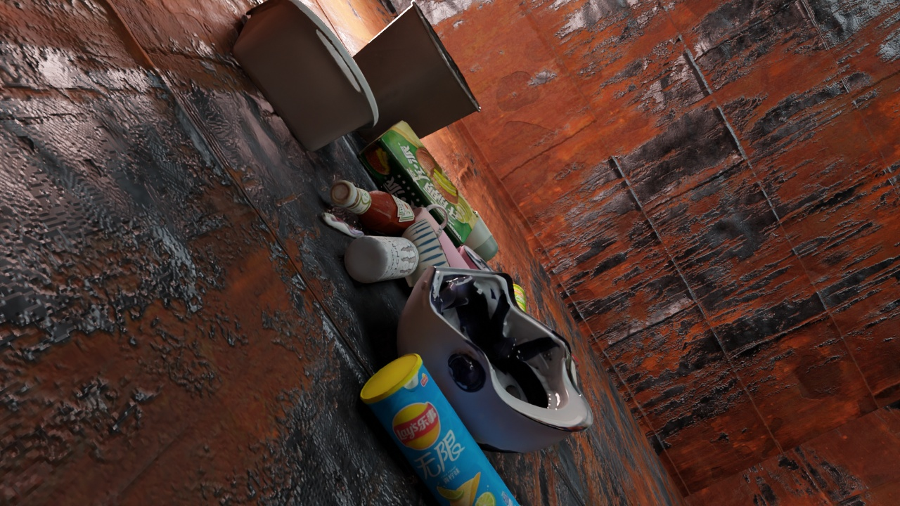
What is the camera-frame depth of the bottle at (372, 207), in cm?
92.3
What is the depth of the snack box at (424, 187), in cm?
117.0
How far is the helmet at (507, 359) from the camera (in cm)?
77.0
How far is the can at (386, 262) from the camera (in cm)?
84.8
